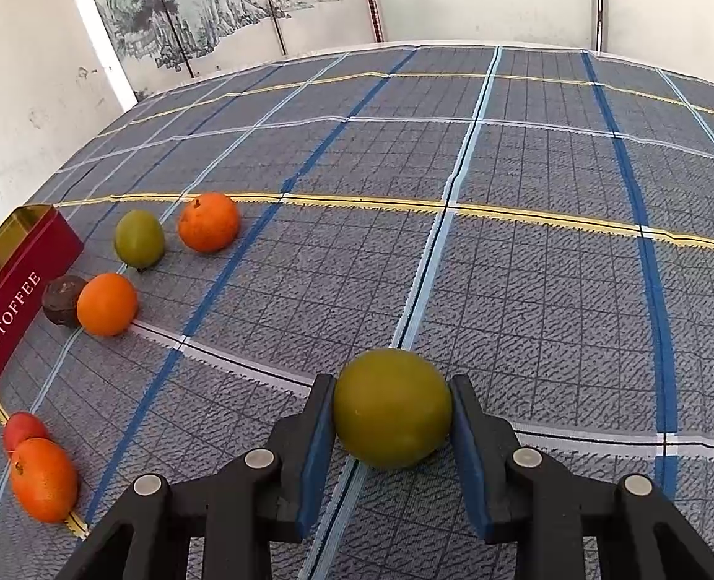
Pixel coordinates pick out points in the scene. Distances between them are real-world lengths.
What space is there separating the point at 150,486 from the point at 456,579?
8.8 cm

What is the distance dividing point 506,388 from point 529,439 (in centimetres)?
2.1

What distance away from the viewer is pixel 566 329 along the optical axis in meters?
0.131

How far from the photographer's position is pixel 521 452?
0.074m

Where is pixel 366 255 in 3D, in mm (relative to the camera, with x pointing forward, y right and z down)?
(182, 4, -16)

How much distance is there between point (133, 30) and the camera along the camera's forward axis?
1.166 meters

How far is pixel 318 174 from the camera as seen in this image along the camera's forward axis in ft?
0.800

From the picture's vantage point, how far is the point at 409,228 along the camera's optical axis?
189mm

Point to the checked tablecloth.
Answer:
[550, 252]

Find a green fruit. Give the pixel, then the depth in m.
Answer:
(392,408), 0.099 m

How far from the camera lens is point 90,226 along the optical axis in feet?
0.997

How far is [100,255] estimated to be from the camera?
25.9cm

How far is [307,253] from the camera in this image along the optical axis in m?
0.194

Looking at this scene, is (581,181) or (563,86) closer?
(581,181)

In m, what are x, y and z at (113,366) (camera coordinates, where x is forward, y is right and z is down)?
(0.176, -0.134, 0.041)

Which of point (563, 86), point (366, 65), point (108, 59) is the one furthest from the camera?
point (108, 59)

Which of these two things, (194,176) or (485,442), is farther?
(194,176)

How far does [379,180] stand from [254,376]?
13.5 centimetres

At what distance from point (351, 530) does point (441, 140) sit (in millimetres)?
232
